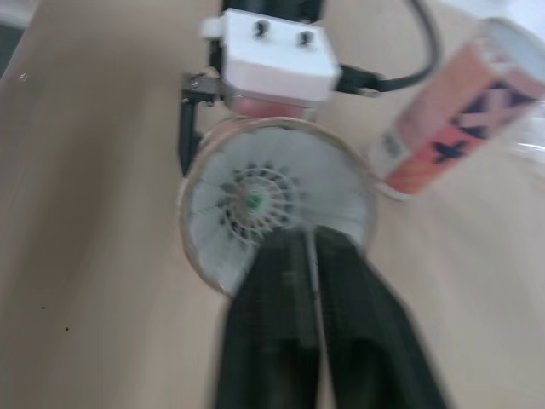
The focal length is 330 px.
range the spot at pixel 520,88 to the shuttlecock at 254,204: 0.196 metres
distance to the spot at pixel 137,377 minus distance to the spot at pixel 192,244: 0.078 metres
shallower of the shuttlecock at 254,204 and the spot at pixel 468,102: The shuttlecock at 254,204
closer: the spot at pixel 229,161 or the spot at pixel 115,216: The spot at pixel 229,161
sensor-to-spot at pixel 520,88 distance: 0.208 metres
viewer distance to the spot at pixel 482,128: 0.236 metres
